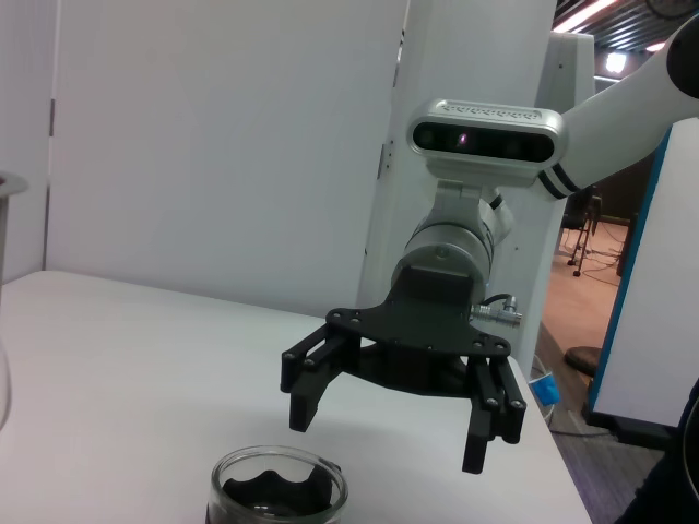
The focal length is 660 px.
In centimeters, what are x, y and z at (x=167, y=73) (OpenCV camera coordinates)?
(-20.2, -22.3, 77.2)

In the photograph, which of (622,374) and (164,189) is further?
(622,374)

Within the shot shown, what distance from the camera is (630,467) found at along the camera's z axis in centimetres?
207.8

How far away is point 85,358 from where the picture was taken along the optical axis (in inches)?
23.53

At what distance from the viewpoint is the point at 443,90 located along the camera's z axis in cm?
78.3

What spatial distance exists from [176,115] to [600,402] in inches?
77.91

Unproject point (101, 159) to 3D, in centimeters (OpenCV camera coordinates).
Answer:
(-28.8, -12.7, 79.9)

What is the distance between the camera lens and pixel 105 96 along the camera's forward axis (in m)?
0.780

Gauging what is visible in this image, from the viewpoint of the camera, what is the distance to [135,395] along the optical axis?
542mm

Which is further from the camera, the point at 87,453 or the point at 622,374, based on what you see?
the point at 622,374

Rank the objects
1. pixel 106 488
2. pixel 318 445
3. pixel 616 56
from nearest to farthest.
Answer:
pixel 106 488 < pixel 318 445 < pixel 616 56

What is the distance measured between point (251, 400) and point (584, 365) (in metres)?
2.481

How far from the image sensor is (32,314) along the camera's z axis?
678mm

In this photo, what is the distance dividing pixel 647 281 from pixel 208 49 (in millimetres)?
1872

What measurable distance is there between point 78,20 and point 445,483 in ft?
2.084

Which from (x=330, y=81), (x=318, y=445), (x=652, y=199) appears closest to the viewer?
(x=318, y=445)

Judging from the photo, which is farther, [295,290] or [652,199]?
[652,199]

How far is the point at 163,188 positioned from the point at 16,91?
184mm

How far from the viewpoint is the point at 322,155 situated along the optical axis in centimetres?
79.5

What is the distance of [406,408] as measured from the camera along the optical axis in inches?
23.58

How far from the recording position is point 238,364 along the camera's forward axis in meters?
0.637

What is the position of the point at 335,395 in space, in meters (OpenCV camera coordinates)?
(-0.006, 0.118, 0.603)

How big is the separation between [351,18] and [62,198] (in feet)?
1.326
